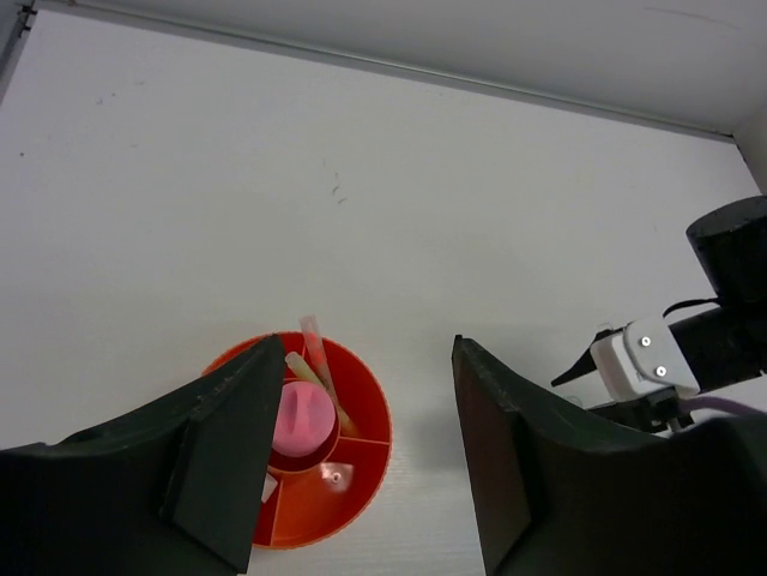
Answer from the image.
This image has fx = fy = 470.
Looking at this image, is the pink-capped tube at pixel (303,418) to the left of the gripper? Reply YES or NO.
YES
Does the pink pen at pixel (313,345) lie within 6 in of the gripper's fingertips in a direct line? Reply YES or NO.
NO
